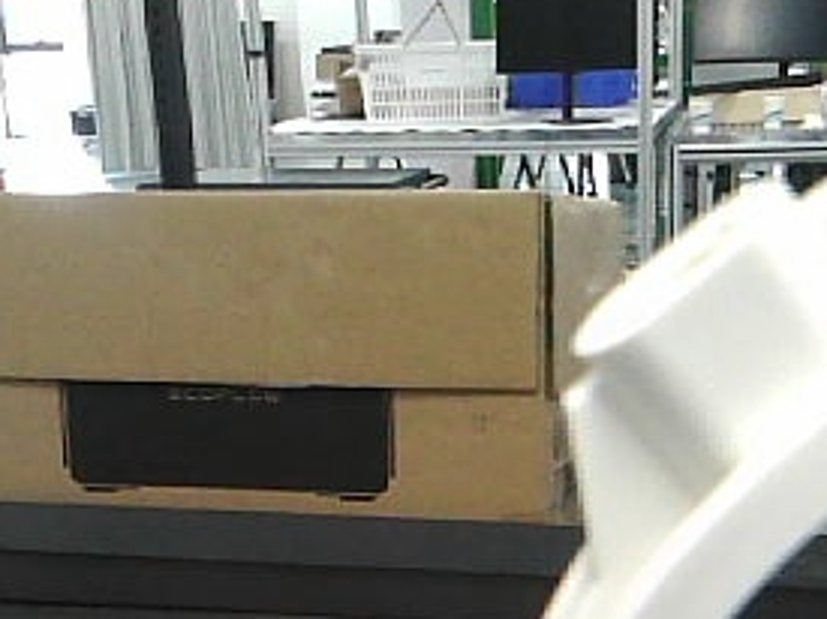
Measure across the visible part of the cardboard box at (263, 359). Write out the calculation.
Physical size ~ 21.6 cm
Endpoints: (263, 193), (263, 509)
Size in the image = 509 - 193 = 316 px
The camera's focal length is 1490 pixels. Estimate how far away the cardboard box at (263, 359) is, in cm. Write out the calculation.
Distance = focal length * physical size / size in the image = 1490 * 21.6 / 316 = 101.8 cm
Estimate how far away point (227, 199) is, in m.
0.968
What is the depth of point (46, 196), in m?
0.992
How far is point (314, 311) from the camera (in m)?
0.987
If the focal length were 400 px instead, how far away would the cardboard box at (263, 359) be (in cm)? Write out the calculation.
Distance = focal length * physical size / size in the image = 400 * 21.6 / 316 = 27.3 cm
